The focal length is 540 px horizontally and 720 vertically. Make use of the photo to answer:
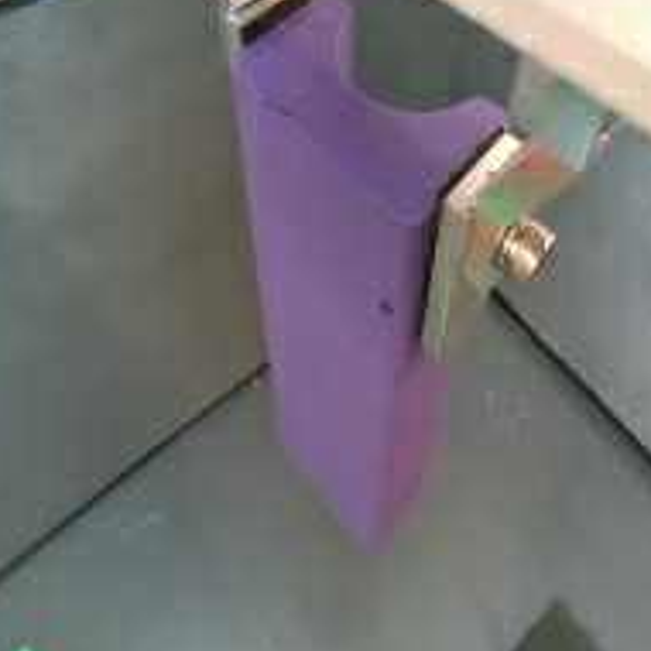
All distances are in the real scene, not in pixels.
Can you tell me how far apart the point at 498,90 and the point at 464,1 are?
1.227 feet

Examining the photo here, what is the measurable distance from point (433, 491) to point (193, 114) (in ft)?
0.782

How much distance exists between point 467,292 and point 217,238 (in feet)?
0.854

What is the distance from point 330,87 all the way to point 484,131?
0.036 meters

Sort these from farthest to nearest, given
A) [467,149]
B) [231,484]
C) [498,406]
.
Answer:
[498,406], [231,484], [467,149]

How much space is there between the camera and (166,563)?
321 millimetres

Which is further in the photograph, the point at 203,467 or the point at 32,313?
the point at 203,467

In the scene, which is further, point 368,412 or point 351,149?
point 368,412

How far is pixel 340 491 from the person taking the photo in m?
0.208

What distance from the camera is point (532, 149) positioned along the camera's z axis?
0.102 m

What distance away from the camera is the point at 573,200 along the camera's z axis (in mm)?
384

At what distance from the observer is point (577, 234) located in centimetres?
38.1

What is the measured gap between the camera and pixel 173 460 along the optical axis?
0.351 meters

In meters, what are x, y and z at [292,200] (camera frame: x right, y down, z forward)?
(-0.008, -0.023, 0.134)

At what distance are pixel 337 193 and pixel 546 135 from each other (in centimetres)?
4.3

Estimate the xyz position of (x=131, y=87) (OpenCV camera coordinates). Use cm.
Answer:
(-11.7, -10.8, 32.4)

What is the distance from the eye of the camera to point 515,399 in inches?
14.86

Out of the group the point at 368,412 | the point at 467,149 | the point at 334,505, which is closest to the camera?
the point at 467,149

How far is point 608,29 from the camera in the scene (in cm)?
6.5

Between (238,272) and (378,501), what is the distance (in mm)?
207

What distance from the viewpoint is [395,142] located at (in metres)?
0.114

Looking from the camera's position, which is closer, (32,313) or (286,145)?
(286,145)

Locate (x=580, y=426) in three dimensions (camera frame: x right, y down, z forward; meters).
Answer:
(0.178, 0.053, 0.368)
